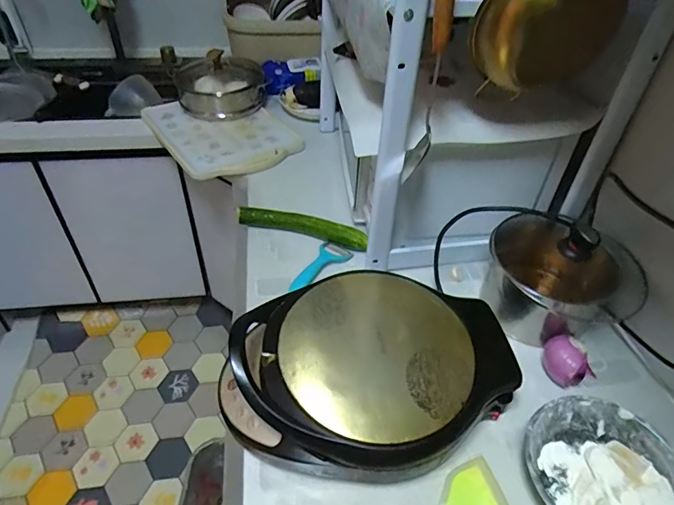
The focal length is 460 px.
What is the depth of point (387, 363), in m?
0.550
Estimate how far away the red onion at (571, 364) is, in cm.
66.5
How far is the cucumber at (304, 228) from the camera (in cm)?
87.8
